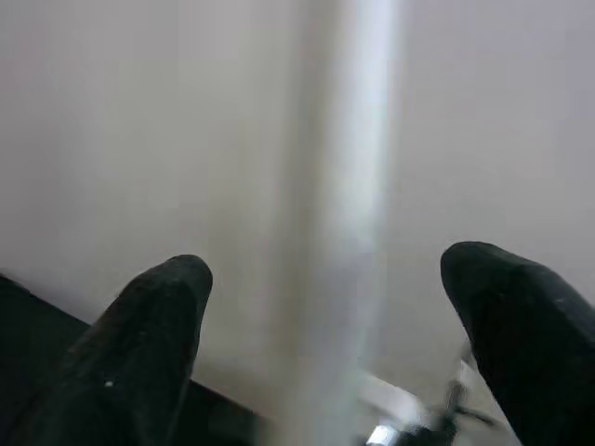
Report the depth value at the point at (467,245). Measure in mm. 96 mm
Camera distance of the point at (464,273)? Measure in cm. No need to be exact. 9 cm
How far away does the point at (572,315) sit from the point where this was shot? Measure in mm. 64 mm
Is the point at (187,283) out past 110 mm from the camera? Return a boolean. false
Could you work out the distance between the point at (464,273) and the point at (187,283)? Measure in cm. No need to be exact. 7 cm
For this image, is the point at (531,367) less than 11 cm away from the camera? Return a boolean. true
